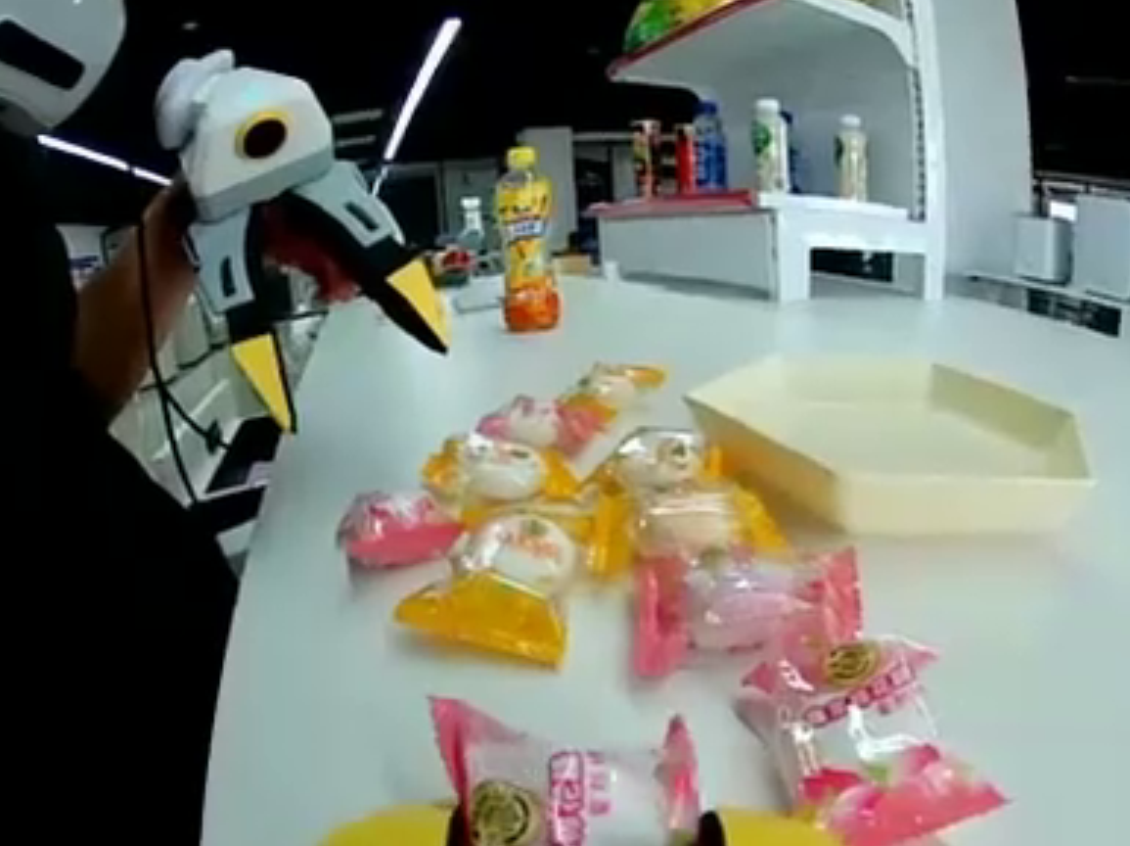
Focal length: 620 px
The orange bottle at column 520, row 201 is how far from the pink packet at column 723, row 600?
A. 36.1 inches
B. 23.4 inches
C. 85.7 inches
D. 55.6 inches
B.

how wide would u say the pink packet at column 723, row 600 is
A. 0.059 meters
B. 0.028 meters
B.

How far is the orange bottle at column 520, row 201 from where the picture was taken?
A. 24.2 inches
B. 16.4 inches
A.

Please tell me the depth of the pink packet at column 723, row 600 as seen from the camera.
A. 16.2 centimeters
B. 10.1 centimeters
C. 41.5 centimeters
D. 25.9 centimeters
A.

